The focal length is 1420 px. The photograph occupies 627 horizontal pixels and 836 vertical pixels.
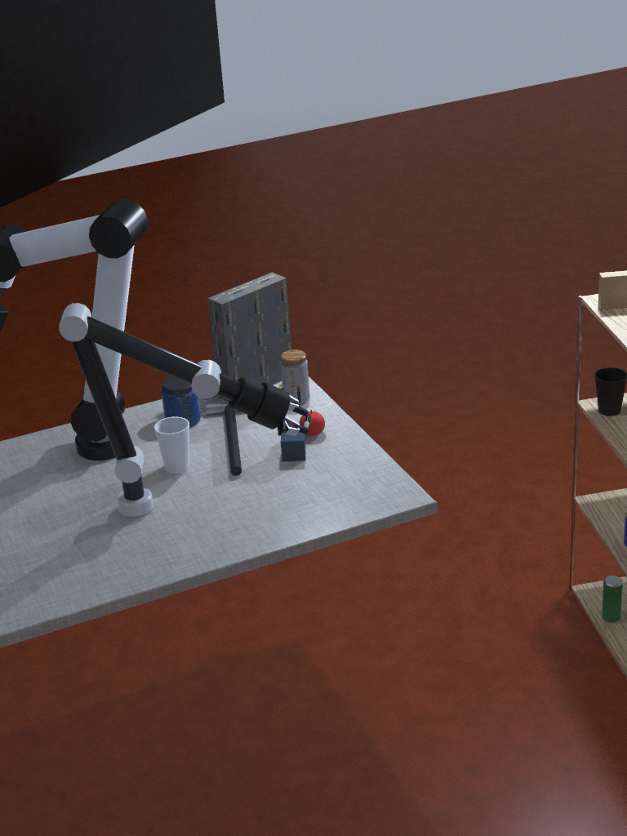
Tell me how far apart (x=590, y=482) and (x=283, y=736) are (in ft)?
5.09

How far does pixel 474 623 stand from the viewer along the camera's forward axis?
412.7 centimetres

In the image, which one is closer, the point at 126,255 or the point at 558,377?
the point at 126,255

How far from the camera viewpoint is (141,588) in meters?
2.82

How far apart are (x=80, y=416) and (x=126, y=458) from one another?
287 mm

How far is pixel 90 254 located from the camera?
6779 millimetres

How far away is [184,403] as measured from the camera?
3334 millimetres

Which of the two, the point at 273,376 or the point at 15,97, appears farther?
the point at 15,97

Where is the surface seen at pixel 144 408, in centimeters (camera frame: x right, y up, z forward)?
(-41.5, 2.3, 347.4)

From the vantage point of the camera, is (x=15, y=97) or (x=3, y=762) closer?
(x=3, y=762)

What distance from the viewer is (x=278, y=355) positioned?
351.7cm

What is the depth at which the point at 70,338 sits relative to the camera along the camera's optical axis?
2841 millimetres

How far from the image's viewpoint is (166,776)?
11.983ft

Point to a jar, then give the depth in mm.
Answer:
(295, 375), 3393 mm

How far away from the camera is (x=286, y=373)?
3.40 m

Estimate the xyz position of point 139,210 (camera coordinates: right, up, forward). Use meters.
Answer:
(-0.373, 0.444, 3.029)

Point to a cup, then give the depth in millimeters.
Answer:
(174, 443), 3148 millimeters

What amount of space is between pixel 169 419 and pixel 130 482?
0.788ft

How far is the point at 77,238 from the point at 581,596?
1964 millimetres
